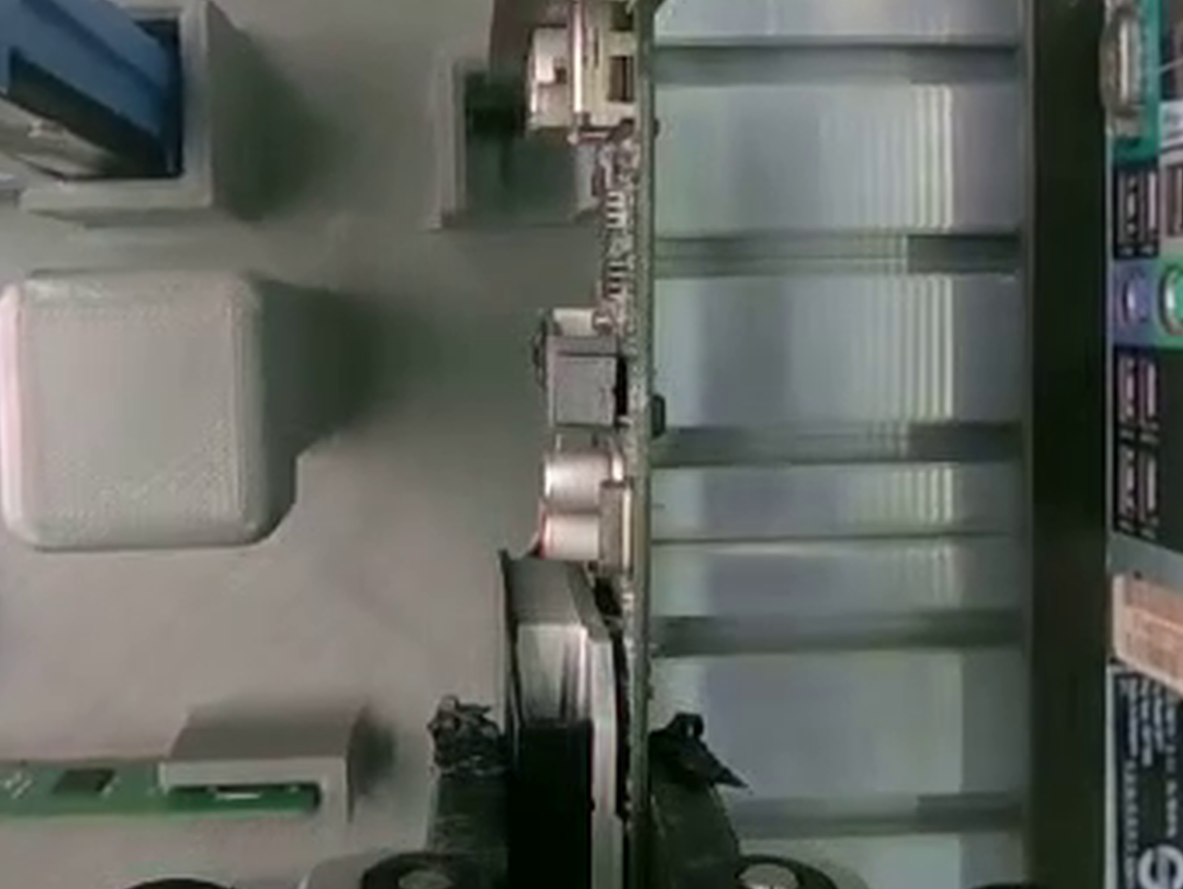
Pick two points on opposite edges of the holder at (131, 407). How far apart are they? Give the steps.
True span ~ 2.8 cm
Edges: (169, 271), (169, 547)
Span in the image = 547 - 271 = 276 px
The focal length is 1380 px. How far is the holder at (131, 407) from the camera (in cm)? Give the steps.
Distance = focal length * true span / span in the image = 1380 * 2.8 / 276 = 14.0 cm
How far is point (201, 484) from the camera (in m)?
0.140
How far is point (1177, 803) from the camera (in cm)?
27.5
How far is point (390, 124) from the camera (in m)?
0.279
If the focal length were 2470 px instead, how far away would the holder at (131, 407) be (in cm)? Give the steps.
Distance = focal length * true span / span in the image = 2470 * 2.8 / 276 = 25.1 cm
